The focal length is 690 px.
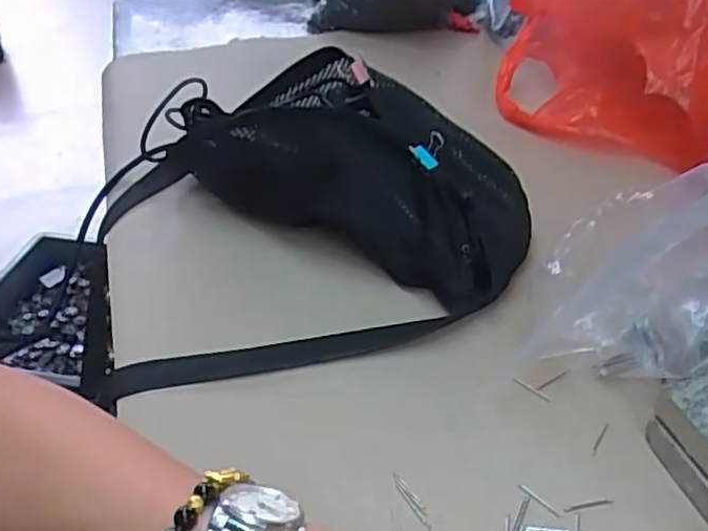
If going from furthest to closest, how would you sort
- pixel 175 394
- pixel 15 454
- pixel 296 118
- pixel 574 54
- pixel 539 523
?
pixel 574 54 > pixel 296 118 > pixel 175 394 > pixel 539 523 > pixel 15 454

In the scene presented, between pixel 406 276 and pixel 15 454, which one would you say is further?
pixel 406 276

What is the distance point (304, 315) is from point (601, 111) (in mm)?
319

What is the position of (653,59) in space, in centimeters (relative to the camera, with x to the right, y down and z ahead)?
(24.5, -16.9, 57.1)

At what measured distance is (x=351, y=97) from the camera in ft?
1.642

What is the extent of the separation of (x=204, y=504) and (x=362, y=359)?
174 mm

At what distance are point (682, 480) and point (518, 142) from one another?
381mm

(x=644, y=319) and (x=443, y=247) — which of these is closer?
(x=644, y=319)

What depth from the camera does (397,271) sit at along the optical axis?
463 millimetres

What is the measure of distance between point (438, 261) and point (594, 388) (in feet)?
0.384

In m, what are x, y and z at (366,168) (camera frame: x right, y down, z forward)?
(0.008, -0.063, 0.452)

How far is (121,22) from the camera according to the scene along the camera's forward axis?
0.853m

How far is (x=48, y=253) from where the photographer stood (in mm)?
1449

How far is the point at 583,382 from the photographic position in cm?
38.7

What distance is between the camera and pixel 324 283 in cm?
49.6

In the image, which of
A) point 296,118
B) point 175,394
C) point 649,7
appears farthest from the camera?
point 649,7

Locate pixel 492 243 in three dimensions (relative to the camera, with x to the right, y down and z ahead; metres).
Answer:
(0.085, -0.013, 0.425)

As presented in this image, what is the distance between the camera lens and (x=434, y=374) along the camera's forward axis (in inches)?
15.62

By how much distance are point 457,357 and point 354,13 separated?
563 mm

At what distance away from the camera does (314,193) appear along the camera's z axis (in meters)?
0.484

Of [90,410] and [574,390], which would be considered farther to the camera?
[574,390]

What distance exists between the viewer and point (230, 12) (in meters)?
0.890

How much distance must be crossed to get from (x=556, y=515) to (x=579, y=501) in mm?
15
